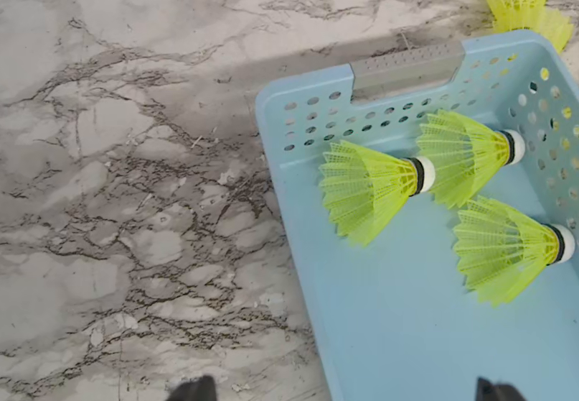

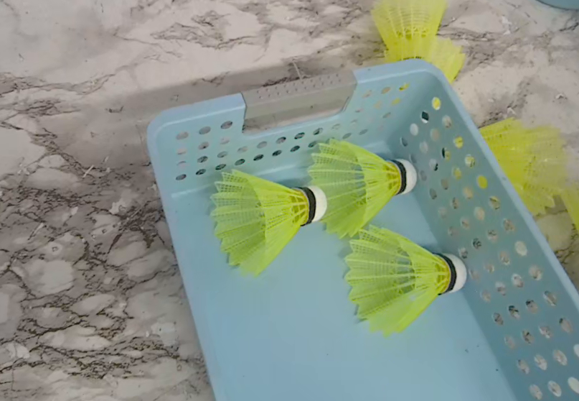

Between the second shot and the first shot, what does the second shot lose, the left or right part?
left
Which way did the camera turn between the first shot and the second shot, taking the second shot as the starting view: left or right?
left
